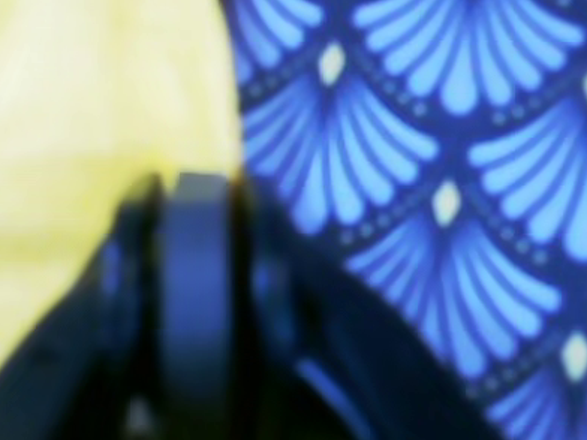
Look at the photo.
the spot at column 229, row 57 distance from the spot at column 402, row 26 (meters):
0.027
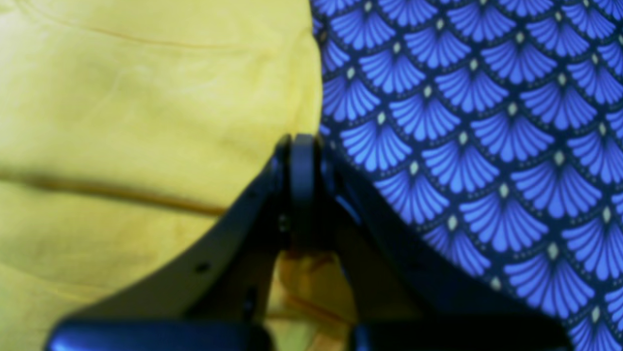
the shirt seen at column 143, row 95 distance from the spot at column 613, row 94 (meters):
0.223
